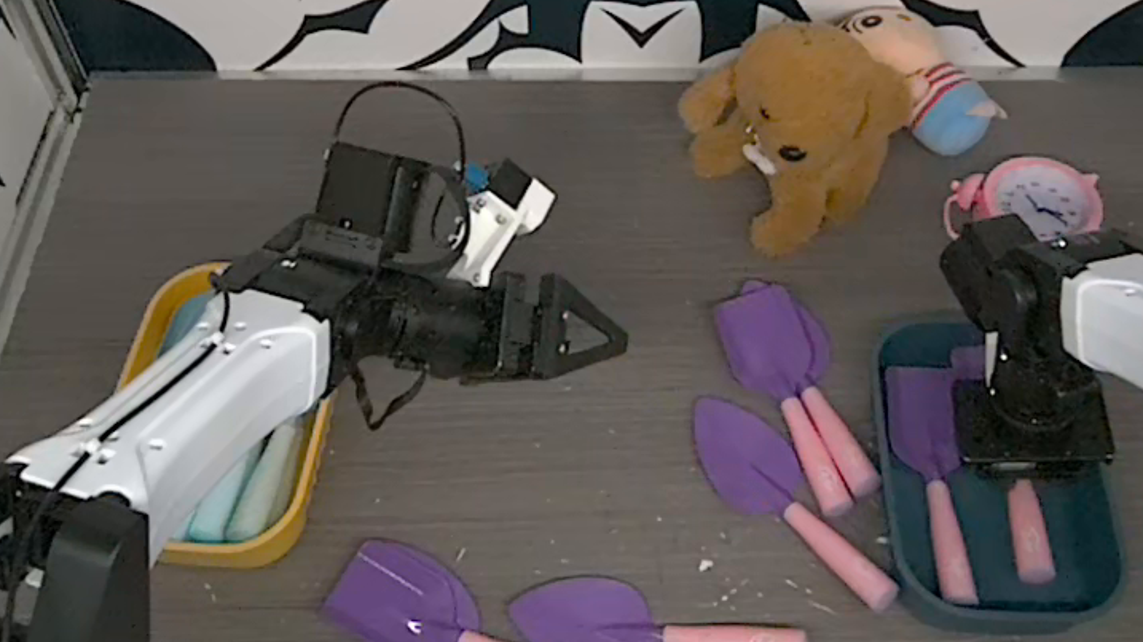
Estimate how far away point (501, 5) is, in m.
1.21
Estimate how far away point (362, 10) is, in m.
1.21
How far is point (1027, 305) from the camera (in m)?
0.71
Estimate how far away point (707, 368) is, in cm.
101.6
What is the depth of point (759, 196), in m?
1.09
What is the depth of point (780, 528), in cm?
92.9
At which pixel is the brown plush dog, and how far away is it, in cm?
(809, 113), 97.0 cm
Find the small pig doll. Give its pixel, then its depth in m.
(954, 113), 1.119 m
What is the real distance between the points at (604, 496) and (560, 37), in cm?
50.1
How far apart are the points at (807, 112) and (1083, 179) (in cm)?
31.1
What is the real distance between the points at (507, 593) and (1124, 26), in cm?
83.6
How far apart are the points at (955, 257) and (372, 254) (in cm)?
39.4
